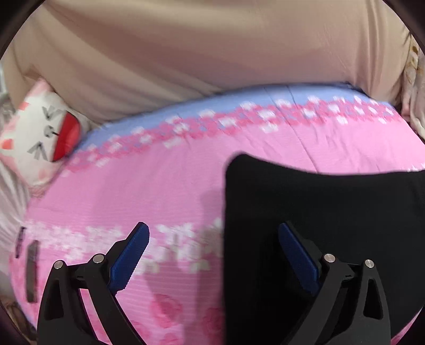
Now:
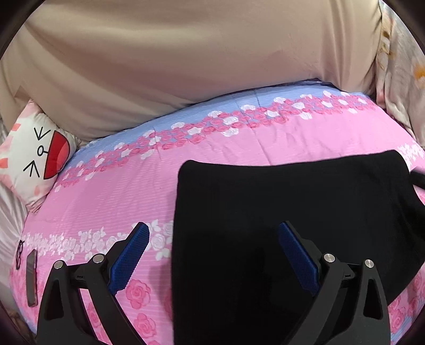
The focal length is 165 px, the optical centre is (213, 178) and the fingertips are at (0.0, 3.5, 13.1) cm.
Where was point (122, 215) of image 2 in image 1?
[143, 212]
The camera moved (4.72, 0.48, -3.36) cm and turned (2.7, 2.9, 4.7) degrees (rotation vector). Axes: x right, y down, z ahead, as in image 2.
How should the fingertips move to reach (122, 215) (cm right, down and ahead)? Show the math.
Match in image 1: (143, 212)
Lens distortion: too large to triangulate
Depth by eye ≈ 23.8 cm
Right of the camera ≈ -15.0 cm
Down from the camera ≈ 6.2 cm
Offset = (right, down, depth) − fingertips = (-15.0, 6.2, 23.8) − (0.0, 3.5, 13.1) = (-15.0, 2.7, 10.7) cm
Between the fingers? no
